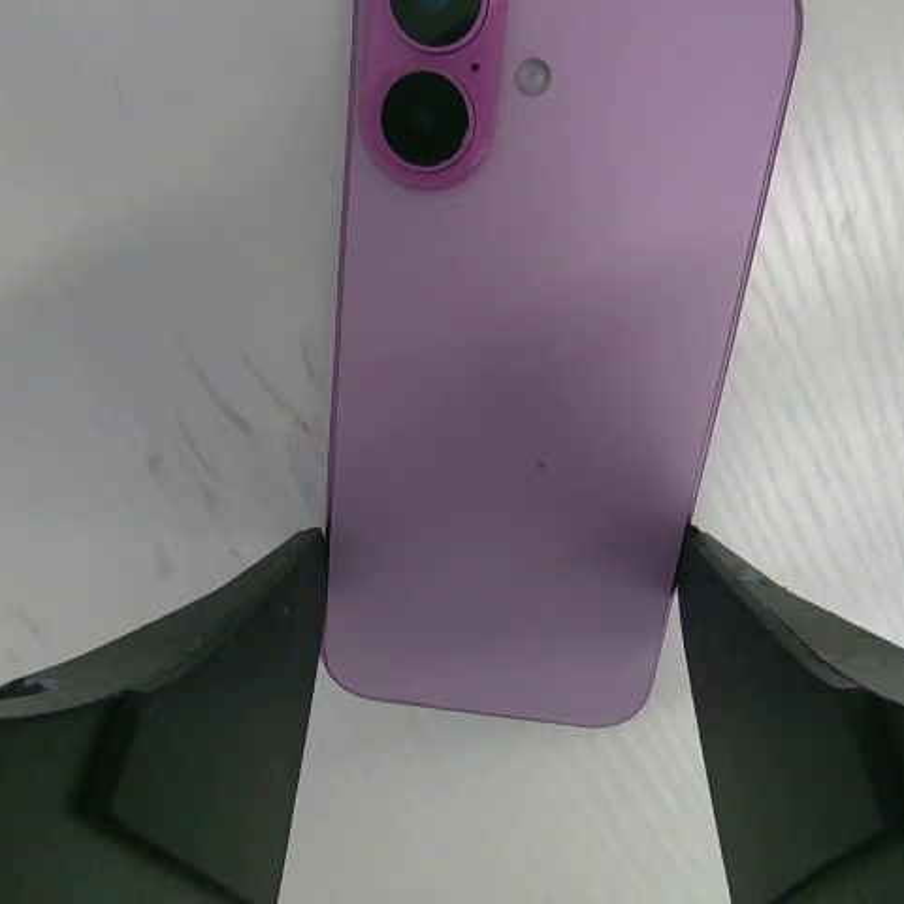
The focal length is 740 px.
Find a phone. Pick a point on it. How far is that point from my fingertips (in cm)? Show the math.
Where the fingertips would meet: at (505, 549), depth: about 14.9 cm
Phone: at (562, 159), depth: about 11.5 cm
Forward = object depth - fingertip depth = 11.5 - 14.9 = -3.4 cm
Right of the fingertips: about 0.9 cm
Down from the fingertips: about -6.5 cm
Distance = sqrt(forward^2 + right^2 + down^2) = sqrt((-3.4)^2 + 0.9^2 + (-6.5)^2) = 7.4 cm
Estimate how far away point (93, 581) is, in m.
0.155
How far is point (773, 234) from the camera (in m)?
0.129
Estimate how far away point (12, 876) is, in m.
0.059
